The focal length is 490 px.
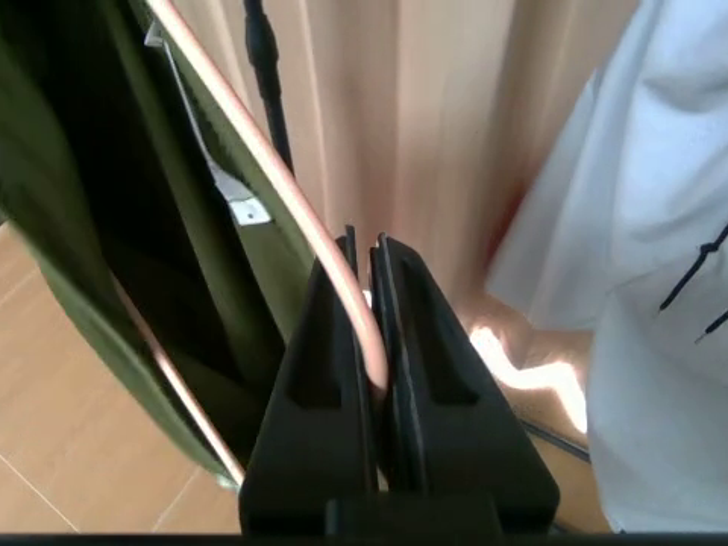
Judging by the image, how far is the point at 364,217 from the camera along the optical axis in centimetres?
98.1

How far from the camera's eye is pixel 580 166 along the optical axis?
0.547 meters

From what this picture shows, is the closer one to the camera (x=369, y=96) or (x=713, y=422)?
(x=713, y=422)

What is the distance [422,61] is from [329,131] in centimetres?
21.7

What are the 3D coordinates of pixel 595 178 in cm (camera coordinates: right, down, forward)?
(24.0, -9.8, 52.9)

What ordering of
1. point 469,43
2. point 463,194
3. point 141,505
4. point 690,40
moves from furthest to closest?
1. point 141,505
2. point 463,194
3. point 469,43
4. point 690,40

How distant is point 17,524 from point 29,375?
359 millimetres

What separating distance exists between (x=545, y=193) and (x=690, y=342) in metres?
0.263

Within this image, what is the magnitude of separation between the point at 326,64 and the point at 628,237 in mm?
451

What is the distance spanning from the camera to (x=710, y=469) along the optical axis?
45.6cm

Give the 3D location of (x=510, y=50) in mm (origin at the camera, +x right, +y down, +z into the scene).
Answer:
(154, -234, 530)

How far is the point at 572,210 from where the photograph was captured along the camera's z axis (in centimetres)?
58.1

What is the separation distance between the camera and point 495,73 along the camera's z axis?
541mm

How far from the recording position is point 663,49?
15.64 inches

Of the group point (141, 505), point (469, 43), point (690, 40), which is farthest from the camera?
point (141, 505)

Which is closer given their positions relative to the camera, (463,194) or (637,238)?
(637,238)

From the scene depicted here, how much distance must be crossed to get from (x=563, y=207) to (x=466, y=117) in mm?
157

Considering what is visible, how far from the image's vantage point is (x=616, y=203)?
0.493 metres

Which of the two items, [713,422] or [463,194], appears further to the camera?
[463,194]

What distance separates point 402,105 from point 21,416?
115.5 cm

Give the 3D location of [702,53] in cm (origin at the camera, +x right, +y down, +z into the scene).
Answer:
(24.5, -15.9, 37.3)

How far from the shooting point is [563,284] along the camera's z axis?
662 millimetres

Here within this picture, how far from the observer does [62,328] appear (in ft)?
4.217
